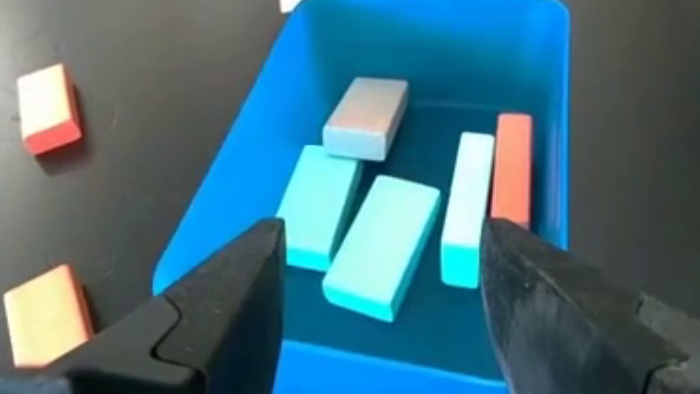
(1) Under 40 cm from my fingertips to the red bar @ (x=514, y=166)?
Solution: yep
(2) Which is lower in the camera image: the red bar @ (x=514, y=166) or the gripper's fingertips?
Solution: the gripper's fingertips
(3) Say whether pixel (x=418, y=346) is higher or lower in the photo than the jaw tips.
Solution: lower
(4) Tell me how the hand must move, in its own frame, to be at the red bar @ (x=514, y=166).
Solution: right 6.4 cm / down 4.1 cm / forward 13.9 cm
